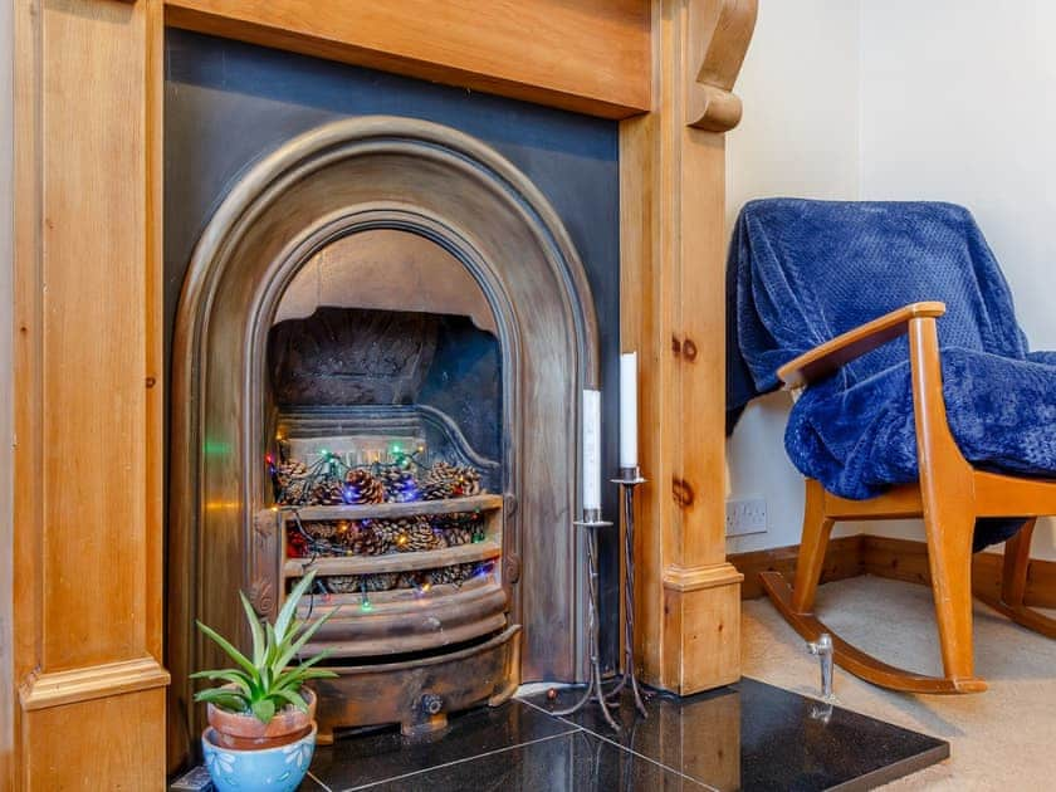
- How much distance separates the camera from the wrought iron candlestick at (629, 586) in m?
- 2.02 m.
- From this vantage point, how far off is the white candle at (591, 450) in m?
- 1.93 m.
- Does the wooden plinth block at (700, 629) lie farther from the camera than the spot at pixel (16, 430)? Return a boolean.
- True
